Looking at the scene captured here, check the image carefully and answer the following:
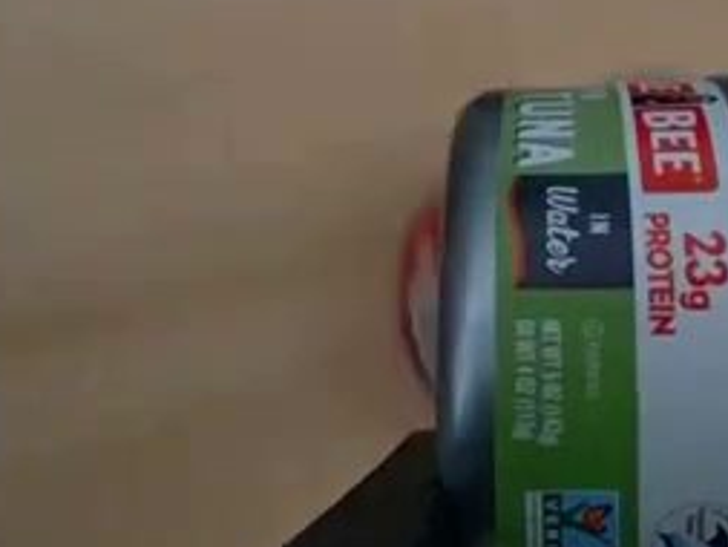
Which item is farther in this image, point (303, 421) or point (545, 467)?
point (303, 421)

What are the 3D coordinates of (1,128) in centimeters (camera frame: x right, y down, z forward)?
(-7.0, -2.8, 19.8)

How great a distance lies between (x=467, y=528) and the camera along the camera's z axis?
0.087 m

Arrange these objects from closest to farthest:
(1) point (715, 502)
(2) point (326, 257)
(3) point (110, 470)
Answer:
(1) point (715, 502) < (3) point (110, 470) < (2) point (326, 257)

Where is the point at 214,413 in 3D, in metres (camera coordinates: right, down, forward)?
(-0.031, 0.030, 0.205)

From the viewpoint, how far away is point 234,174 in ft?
0.720

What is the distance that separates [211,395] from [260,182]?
1.97 inches

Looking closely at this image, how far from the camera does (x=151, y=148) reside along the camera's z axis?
211 mm

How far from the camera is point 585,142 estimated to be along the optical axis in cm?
9.6

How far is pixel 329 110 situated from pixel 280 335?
0.058 meters

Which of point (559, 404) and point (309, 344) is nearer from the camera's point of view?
point (559, 404)

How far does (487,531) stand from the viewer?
0.087 meters

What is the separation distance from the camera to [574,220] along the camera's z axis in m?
0.090

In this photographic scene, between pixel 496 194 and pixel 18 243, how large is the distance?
0.128 meters

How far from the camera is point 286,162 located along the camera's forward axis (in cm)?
22.6

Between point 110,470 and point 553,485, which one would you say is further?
point 110,470

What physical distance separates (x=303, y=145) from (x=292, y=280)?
3.3 cm

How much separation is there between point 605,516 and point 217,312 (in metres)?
0.138

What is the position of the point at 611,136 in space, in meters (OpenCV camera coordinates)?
(0.026, -0.014, 0.096)

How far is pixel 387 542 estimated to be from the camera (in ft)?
0.250

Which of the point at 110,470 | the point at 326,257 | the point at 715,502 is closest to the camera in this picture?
the point at 715,502

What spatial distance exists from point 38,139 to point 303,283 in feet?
0.203

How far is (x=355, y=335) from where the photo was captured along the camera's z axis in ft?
0.739
